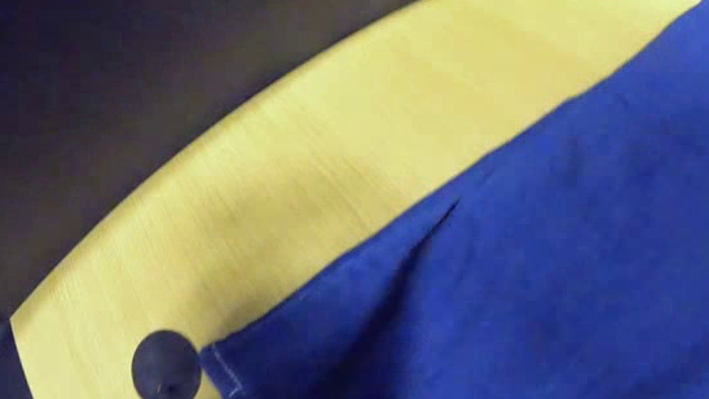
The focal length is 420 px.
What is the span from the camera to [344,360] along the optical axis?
164 millimetres

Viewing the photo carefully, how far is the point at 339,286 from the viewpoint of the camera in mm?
176

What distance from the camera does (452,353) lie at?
0.517ft

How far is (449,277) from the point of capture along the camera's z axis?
17.2 cm

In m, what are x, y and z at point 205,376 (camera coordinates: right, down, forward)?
(-0.071, 0.092, 0.168)

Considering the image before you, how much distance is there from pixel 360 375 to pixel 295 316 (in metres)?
0.04

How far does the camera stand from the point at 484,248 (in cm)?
17.6

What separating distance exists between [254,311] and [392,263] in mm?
68

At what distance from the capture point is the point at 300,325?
172mm

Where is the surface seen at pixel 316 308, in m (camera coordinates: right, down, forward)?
(-0.017, 0.054, 0.174)

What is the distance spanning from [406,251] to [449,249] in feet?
0.06

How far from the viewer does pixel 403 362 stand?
15.7 centimetres

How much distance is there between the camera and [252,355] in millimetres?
170

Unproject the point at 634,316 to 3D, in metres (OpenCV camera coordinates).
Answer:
(0.125, 0.054, 0.146)

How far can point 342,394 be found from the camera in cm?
15.6
